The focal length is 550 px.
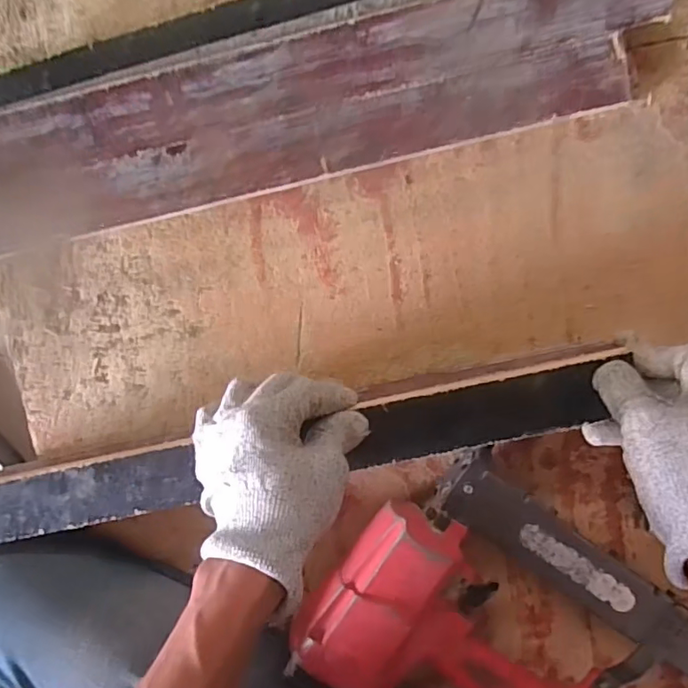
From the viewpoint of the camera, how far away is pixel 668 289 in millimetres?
436

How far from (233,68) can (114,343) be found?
0.755 feet

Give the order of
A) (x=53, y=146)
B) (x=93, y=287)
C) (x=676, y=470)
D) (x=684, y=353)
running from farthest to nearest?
(x=93, y=287) → (x=53, y=146) → (x=684, y=353) → (x=676, y=470)

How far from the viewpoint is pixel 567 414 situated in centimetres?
38.6

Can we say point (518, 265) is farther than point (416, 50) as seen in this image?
Yes

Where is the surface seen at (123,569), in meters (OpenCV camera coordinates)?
(-0.177, 0.182, 0.422)

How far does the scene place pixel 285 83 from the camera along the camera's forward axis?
15.53 inches

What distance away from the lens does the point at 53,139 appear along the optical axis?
1.311 ft

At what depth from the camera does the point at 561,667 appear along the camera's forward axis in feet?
1.539

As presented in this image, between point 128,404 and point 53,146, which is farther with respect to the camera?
point 128,404

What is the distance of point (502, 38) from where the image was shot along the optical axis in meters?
0.393

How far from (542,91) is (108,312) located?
374 millimetres

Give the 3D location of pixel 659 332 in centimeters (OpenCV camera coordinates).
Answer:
(24.9, -0.8, 44.3)

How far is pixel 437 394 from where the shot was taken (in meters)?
0.388

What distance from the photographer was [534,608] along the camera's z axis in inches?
18.22

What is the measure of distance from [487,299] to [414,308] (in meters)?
0.059

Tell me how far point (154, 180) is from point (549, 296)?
12.54 inches

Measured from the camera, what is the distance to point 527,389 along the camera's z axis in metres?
0.383

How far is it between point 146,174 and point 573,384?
350 mm

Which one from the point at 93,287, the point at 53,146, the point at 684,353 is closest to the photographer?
the point at 684,353

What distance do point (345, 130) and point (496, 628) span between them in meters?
0.429

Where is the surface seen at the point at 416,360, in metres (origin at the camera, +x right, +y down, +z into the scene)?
(0.059, 0.015, 0.445)
